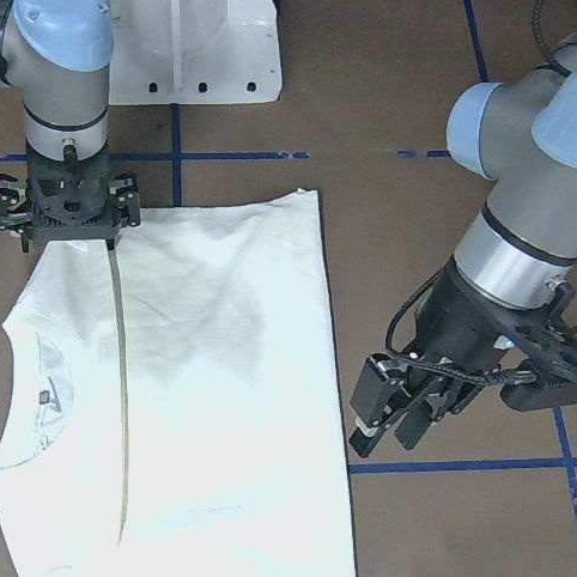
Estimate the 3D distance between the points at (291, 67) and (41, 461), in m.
0.596
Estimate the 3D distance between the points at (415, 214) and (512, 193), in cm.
43.0
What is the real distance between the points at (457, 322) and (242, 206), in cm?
41.7
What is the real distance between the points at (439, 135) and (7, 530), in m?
0.691
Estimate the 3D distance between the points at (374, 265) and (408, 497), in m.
0.275
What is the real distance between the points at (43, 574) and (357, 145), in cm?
61.9
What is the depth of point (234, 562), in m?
0.775
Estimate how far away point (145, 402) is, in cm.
85.8
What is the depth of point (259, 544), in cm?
78.5
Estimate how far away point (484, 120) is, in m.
0.686
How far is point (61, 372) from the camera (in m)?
0.869
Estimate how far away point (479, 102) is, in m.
0.695
